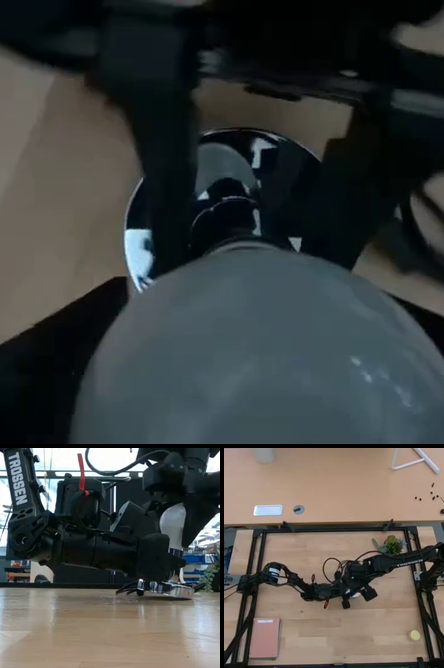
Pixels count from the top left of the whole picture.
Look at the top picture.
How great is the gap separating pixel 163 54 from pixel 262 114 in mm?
100

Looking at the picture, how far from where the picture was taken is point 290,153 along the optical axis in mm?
178

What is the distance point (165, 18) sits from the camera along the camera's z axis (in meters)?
0.101

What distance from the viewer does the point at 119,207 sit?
0.620ft

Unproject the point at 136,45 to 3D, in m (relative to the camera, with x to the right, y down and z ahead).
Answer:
(-0.022, -0.045, 0.100)

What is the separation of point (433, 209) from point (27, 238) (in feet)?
0.658

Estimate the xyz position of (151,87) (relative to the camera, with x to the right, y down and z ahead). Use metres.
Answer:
(-0.018, -0.034, 0.101)

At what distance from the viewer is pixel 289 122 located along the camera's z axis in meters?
0.196

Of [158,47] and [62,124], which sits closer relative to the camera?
[158,47]

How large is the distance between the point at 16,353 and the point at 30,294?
0.451 ft

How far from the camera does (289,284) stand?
0.062 metres

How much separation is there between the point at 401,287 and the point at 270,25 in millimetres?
157

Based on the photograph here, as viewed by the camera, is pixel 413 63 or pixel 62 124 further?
pixel 62 124

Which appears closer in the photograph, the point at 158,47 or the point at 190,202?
the point at 158,47

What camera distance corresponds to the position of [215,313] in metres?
0.059

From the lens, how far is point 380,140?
0.338 ft

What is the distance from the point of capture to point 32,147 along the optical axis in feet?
0.594
